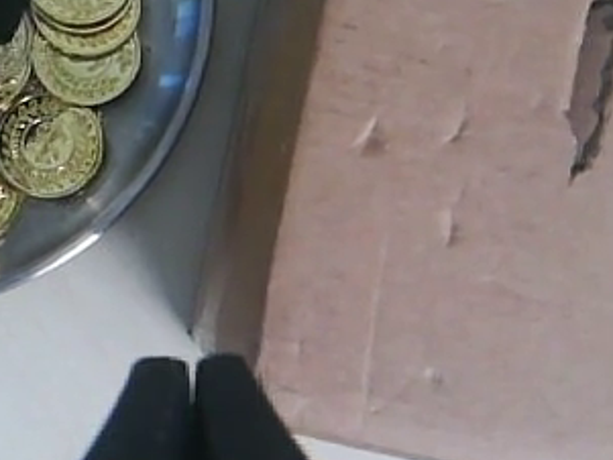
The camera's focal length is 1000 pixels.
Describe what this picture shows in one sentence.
A torn, scuffed cardboard box sits on a white surface beside a shiny round tray of gold-coloured coins, with dark gripper fingertips at the bottom edge.
Checking: how far is pixel x=434, y=328 from my camera right now? [cm]
approximately 23.2 centimetres
Would the coins at x=45, y=11 be more than 10 centimetres from the camera in this shot? Write 1 for yes and 0 for no.
1
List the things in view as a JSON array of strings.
["cardboard box", "gold-coloured coins", "shiny round tray", "white surface", "dark gripper fingers"]
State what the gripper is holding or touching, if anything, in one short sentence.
The gripper doesn't appear to be holding anything.
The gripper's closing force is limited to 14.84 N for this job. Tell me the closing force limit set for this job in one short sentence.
The closing force limit is 14.84 N.
